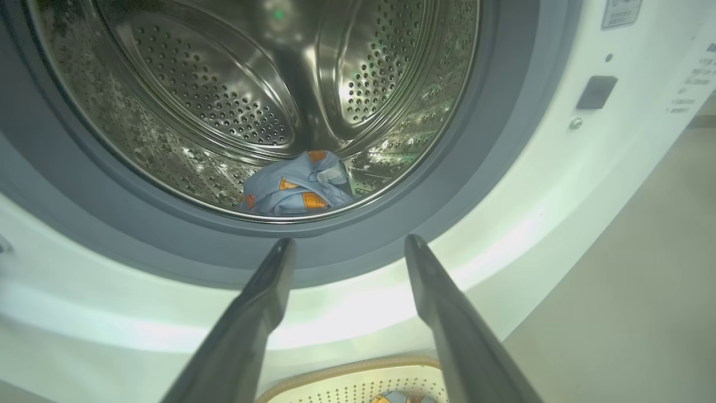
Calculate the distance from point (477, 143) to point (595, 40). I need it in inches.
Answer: Looks like 3.3 inches.
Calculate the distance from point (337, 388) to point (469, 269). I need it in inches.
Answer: Looks like 9.3 inches.
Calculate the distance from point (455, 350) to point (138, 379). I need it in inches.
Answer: Looks like 12.9 inches.
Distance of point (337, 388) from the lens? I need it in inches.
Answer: I'd estimate 13.5 inches.
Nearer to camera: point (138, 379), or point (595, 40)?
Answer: Closer: point (595, 40)
